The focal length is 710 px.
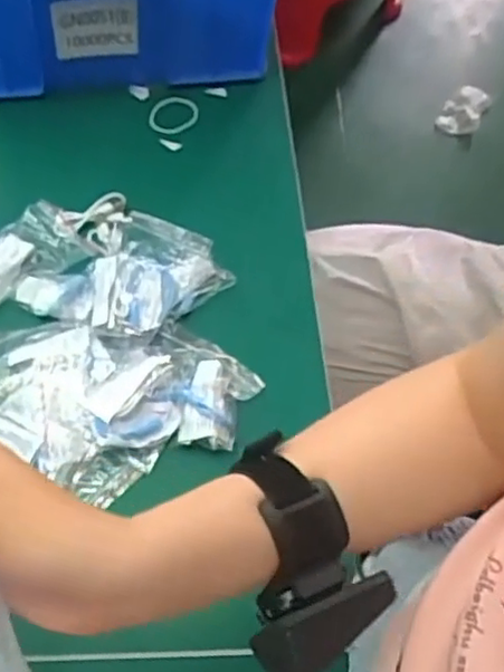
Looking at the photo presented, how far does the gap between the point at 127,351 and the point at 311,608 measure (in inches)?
12.20

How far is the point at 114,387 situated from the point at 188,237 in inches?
5.98

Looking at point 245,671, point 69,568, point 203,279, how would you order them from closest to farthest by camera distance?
point 69,568, point 245,671, point 203,279

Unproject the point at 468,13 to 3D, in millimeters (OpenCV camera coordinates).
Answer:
(586, -886, 2210)

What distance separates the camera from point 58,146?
758mm

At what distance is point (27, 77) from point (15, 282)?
0.224 meters

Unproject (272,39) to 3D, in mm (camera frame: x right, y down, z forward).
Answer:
(15, -285, 739)

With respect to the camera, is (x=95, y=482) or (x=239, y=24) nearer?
(x=95, y=482)

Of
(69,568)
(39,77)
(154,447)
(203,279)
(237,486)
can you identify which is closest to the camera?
(69,568)

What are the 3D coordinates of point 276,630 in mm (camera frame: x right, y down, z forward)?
(10, 129, 305)

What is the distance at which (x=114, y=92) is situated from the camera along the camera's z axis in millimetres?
742

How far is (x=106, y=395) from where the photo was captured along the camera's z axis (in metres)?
0.547

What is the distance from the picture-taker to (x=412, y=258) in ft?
4.575

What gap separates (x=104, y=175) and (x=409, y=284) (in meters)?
0.675

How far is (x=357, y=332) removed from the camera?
49.42 inches

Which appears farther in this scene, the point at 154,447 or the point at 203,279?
the point at 203,279

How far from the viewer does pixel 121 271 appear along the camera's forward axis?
612 millimetres

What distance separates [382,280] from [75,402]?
82.1 cm

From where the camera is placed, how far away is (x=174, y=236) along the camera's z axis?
62.4 cm

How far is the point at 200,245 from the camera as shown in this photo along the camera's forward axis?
2.042 feet

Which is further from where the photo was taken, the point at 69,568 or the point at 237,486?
the point at 237,486

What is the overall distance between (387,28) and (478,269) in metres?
0.950

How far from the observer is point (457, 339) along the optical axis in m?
1.292
